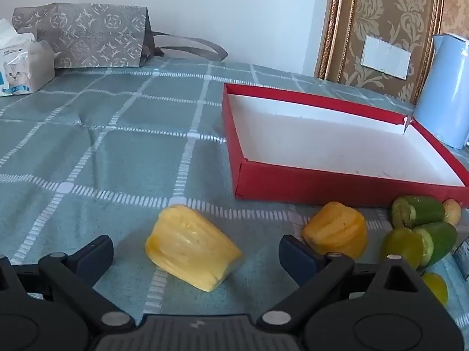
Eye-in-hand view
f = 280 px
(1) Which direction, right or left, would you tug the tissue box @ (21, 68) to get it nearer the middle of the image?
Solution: Right
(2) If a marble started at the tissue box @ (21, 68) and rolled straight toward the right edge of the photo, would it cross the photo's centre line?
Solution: Yes
